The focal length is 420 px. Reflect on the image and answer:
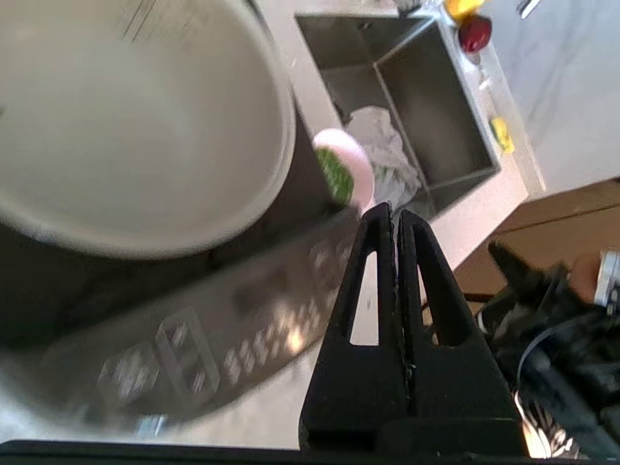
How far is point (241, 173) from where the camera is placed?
358mm

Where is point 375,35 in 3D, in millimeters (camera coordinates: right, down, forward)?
(153, -451, 954)

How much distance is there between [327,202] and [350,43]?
27.21 inches

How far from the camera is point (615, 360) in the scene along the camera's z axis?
1.319 ft

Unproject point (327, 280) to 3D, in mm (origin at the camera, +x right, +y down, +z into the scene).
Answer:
(14, 35, 309)

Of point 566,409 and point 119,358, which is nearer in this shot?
point 119,358

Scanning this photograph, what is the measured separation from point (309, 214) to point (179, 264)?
0.113m

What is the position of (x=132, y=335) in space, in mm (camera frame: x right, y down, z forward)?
(-88, 52, 217)

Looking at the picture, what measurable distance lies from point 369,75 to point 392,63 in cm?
7.4

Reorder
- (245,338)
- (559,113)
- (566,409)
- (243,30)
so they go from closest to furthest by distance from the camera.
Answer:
(245,338)
(243,30)
(566,409)
(559,113)

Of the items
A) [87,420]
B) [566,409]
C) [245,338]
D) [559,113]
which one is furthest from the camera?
[559,113]

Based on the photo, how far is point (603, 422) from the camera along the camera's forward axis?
410 mm

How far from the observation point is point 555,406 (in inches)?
17.52

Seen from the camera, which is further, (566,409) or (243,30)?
(566,409)

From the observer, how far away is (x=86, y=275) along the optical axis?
0.240m

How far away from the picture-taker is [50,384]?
0.193 meters

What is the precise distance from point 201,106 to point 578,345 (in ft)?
1.509

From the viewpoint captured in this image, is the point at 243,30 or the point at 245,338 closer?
the point at 245,338

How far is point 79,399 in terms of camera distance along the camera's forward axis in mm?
199

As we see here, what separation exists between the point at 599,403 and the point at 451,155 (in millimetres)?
753

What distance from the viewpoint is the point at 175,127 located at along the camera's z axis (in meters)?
0.409

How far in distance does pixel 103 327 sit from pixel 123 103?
26.2cm

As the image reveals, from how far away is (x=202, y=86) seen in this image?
385mm
